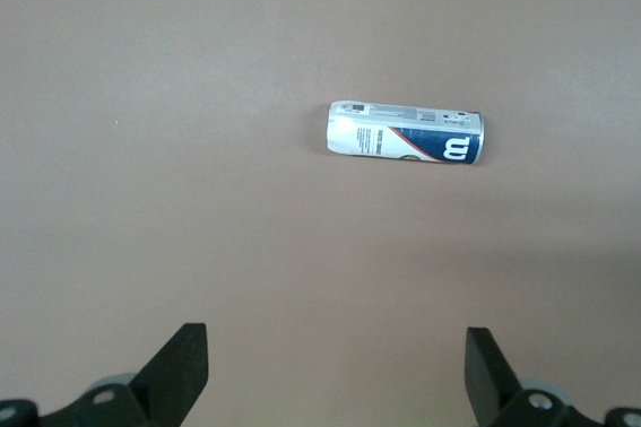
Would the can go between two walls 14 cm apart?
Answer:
yes
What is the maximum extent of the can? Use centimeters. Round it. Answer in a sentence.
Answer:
The longest visible dimension of the can is 21 cm.
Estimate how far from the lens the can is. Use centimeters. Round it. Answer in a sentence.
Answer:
The can is at a depth of 59 cm.
